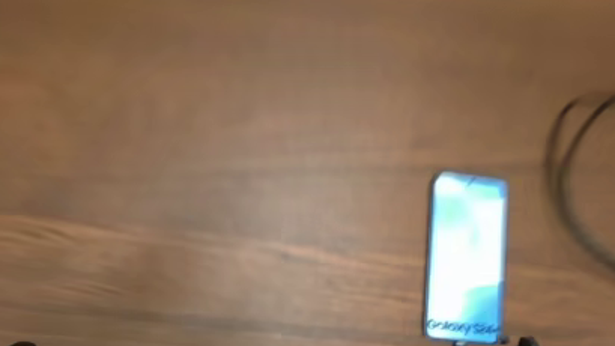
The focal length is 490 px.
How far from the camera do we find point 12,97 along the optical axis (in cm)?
43.6

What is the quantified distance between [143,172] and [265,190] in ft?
0.37

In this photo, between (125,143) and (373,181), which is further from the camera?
(373,181)

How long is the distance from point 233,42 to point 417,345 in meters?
0.34

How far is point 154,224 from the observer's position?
0.44 meters

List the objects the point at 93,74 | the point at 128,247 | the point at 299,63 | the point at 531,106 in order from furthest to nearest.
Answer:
1. the point at 531,106
2. the point at 299,63
3. the point at 93,74
4. the point at 128,247

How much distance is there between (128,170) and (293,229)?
16.2 cm

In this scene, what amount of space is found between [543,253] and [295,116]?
0.29 metres

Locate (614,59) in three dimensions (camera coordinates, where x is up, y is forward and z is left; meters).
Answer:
(0.129, 0.577, -0.348)

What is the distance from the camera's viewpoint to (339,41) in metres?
0.51

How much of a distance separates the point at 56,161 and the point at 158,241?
0.385ft

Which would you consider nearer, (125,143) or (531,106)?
(125,143)

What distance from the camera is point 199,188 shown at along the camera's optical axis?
45.1 cm

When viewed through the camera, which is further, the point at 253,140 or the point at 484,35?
the point at 484,35

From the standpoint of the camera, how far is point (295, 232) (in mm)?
460

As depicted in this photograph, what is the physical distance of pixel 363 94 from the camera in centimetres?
50.6

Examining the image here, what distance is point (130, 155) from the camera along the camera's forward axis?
17.53 inches

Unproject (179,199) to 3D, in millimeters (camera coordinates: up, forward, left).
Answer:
(-24, 445, 118)

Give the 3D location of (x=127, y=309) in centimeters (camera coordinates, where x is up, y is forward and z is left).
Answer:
(-11.9, 41.5, 15.9)

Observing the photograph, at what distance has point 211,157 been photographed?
46.0 centimetres

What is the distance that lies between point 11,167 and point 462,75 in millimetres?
453

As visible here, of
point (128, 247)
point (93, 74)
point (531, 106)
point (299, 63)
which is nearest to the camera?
point (128, 247)

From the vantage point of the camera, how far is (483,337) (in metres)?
0.47
